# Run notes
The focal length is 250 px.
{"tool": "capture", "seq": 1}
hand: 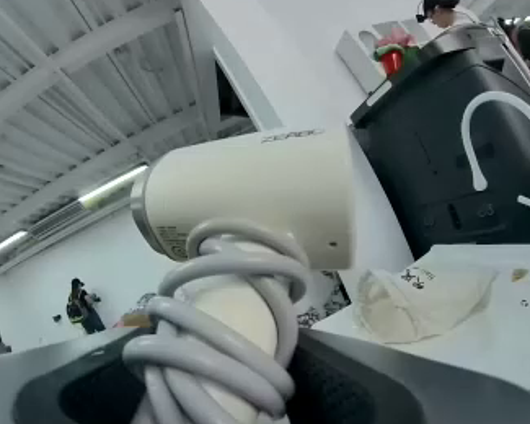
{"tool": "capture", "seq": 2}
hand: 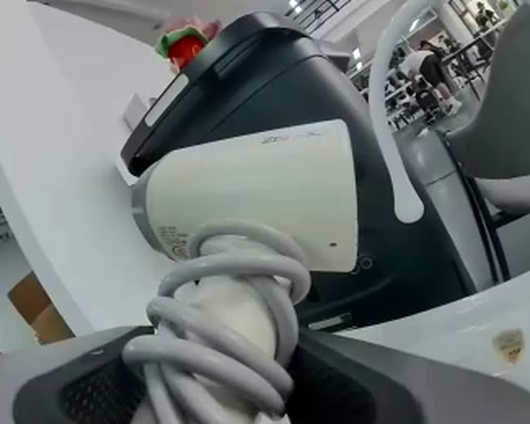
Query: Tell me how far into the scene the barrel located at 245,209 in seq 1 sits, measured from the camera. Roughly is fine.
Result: 0.1 m
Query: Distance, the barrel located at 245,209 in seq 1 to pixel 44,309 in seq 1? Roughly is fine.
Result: 5.5 m
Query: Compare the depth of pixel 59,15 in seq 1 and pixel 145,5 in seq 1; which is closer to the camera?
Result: Pixel 59,15 in seq 1
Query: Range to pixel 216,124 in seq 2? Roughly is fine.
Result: 0.5 m
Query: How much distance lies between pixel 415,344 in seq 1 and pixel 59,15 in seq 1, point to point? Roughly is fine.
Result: 2.5 m
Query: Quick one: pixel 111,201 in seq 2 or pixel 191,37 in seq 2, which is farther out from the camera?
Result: Pixel 111,201 in seq 2
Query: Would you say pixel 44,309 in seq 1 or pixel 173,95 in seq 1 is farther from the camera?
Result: Pixel 44,309 in seq 1
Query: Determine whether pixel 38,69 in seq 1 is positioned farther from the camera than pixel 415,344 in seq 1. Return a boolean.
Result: True
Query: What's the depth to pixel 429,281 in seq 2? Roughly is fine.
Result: 0.4 m
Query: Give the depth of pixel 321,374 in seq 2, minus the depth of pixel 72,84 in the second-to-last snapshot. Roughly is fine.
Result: -1.4 m
